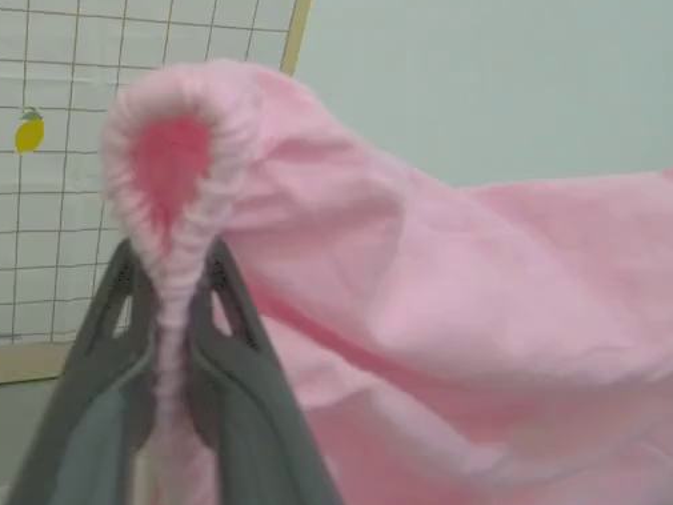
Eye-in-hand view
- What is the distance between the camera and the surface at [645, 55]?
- 135.7 cm.
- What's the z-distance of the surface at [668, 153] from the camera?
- 157.1 cm.
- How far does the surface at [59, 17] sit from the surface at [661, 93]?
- 123.9 cm.
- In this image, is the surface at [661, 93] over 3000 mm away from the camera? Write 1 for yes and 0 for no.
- 0
